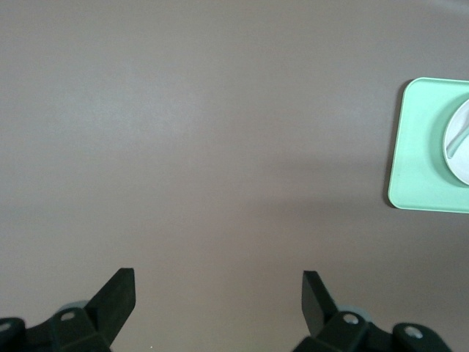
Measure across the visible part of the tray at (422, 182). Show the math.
True size ≈ 26.8 cm
Opposite edges: (428, 209), (436, 78)
Size in the image = √((436 − 428)² + (209 − 78)²) = 131 px
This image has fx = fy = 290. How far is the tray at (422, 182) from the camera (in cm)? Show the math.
Distance from the camera = focal length × true size ÷ size in the image = 290 × 26.8 ÷ 131 = 59.3 cm
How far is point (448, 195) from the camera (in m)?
0.59
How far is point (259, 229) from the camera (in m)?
0.60
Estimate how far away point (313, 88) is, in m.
0.56
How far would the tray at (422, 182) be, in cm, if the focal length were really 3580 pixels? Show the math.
Distance from the camera = focal length × true size ÷ size in the image = 3580 × 26.8 ÷ 131 = 732.4 cm
